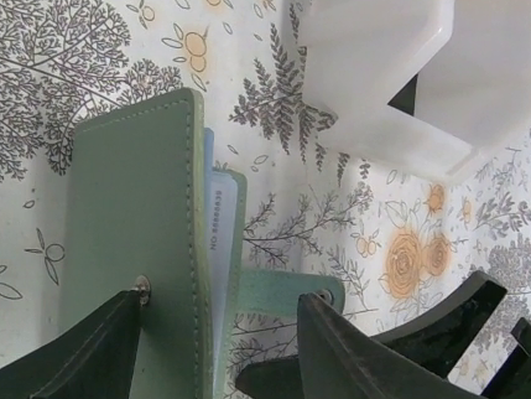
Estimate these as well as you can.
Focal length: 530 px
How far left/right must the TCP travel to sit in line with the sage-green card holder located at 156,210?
Left 0.017 meters.
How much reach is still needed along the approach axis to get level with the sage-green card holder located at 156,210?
0.019 meters.
